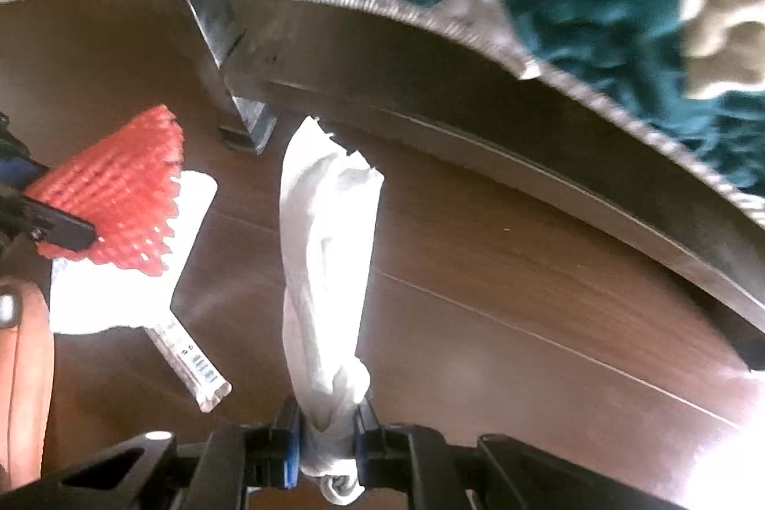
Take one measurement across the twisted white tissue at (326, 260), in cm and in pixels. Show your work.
True size ≈ 9.9 cm
Opposite edges: (312, 477), (334, 142)
Size in pixels = √((334 - 312)² + (477 - 142)²) = 336 px
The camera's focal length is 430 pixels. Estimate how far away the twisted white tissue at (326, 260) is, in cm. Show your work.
Distance from the camera = focal length · true size / size in pixels = 430 · 9.9 / 336 = 12.7 cm
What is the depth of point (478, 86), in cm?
20.6
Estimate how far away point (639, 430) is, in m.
0.271
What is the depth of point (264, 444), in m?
0.096
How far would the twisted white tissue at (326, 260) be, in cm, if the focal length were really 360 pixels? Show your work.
Distance from the camera = focal length · true size / size in pixels = 360 · 9.9 / 336 = 10.6 cm
